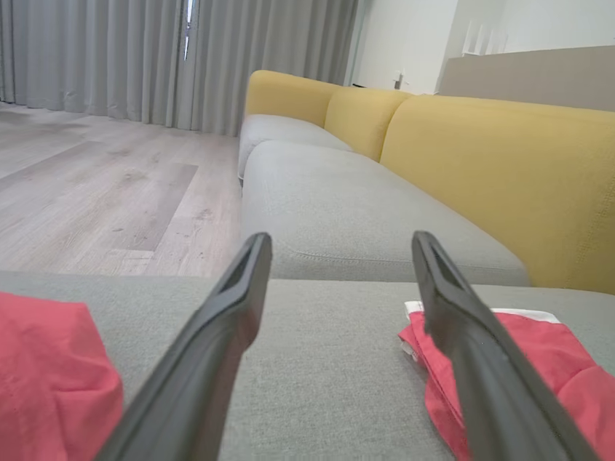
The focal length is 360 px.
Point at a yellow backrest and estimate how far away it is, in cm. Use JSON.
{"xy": [576, 182], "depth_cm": 71.5}
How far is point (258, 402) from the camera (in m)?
0.236
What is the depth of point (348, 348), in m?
0.307
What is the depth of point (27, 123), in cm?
235.4
